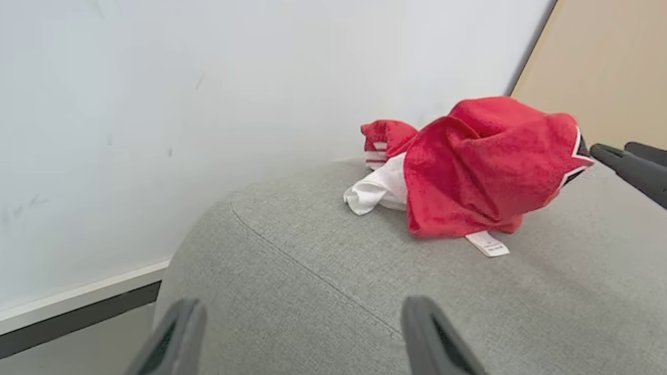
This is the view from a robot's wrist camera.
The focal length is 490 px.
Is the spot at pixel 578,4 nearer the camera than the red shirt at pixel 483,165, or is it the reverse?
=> red shirt at pixel 483,165
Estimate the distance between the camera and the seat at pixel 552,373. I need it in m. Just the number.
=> 0.330
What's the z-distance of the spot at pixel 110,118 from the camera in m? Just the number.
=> 0.570
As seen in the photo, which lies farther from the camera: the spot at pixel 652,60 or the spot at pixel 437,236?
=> spot at pixel 652,60
